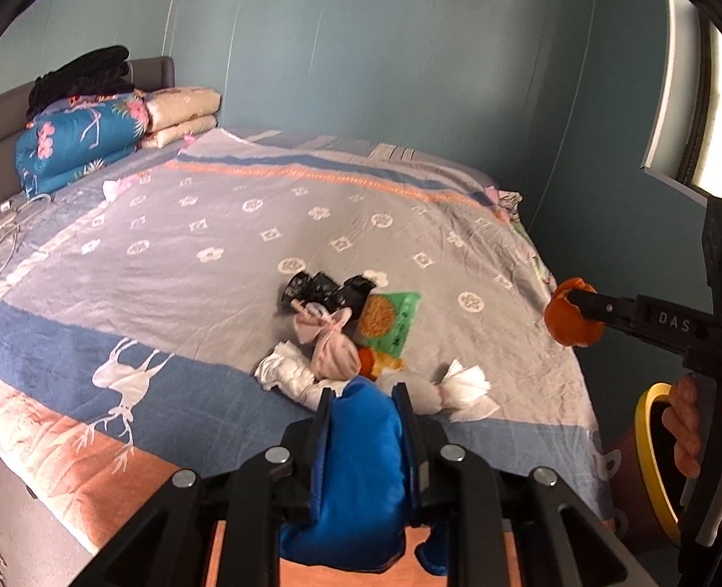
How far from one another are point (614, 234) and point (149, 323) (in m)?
1.281

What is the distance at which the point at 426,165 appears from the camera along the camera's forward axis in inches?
36.46

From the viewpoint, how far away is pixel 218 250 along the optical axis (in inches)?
19.38

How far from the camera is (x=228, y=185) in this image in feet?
2.291

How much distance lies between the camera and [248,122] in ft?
5.533

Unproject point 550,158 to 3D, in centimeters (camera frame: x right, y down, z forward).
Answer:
(105.5, -78.8, 137.4)

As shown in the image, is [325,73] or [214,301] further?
[325,73]

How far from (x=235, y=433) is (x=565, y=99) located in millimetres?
1948

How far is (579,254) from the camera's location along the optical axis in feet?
3.368

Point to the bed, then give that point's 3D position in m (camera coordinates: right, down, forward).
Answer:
(312,220), at (-0.097, -0.148, 0.607)

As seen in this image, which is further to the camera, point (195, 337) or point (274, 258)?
point (274, 258)

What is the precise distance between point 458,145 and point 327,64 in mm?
878

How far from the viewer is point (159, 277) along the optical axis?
0.411 meters

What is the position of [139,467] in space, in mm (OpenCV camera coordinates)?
(-192, 144, 181)

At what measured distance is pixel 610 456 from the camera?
261mm

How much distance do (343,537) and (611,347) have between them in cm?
100.2

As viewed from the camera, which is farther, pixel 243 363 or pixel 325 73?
pixel 325 73

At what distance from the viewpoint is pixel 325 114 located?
1.582 metres
